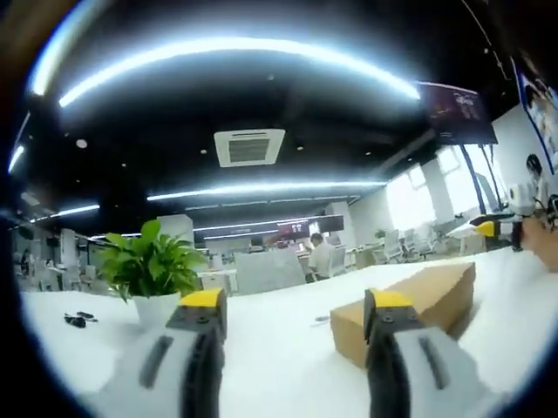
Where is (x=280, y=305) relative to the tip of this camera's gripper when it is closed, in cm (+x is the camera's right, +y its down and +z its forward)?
(-4.4, 33.5, 55.7)

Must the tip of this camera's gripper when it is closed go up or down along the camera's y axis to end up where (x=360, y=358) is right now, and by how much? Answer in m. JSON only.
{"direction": "down", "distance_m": 0.165}

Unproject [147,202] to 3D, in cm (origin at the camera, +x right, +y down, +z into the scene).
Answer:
(-345.8, -21.2, 339.8)

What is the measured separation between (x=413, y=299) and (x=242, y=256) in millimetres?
1120

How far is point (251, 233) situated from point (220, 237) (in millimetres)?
933

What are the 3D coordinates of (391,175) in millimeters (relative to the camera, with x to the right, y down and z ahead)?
(2857, -1031, 4651)

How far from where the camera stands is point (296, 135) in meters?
2.693

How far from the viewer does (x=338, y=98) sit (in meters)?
2.068

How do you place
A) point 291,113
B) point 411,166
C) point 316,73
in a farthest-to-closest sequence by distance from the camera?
point 411,166 → point 291,113 → point 316,73

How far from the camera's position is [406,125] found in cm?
269.9

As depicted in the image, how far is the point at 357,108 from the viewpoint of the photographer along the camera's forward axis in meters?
2.264

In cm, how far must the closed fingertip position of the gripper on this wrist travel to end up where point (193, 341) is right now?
8.1

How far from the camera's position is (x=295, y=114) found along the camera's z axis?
2252mm

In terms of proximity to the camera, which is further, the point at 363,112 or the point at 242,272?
the point at 363,112

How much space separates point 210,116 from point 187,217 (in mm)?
3875

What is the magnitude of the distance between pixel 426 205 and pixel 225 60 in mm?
5090

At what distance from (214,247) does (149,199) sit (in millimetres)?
2276

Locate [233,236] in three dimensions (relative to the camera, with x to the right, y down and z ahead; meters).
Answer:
(-1.689, 0.727, 5.075)

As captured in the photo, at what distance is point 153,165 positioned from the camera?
93.24 inches

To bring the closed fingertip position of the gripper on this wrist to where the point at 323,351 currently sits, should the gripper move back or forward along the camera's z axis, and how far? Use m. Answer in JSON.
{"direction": "forward", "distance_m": 0.156}

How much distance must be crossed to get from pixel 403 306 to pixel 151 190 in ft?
13.884

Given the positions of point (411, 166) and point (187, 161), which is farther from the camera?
point (411, 166)

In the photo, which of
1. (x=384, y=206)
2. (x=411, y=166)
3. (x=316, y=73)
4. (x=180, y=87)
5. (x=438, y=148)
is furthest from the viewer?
(x=384, y=206)

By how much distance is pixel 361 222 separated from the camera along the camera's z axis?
5.760m

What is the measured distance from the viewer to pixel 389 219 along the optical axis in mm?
4838

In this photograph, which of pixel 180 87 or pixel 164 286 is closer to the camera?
pixel 164 286

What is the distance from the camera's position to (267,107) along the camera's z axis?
6.659ft
